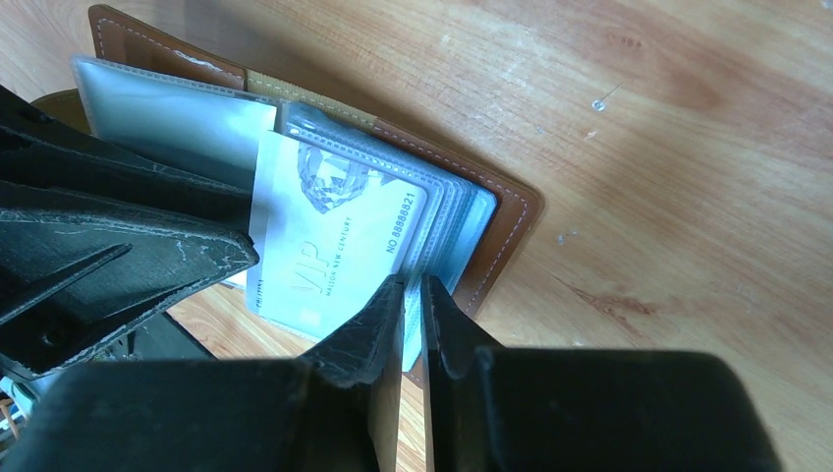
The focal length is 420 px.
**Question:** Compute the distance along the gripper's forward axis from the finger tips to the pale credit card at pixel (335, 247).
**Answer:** ~0.6 centimetres

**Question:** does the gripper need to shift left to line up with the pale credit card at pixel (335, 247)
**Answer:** yes

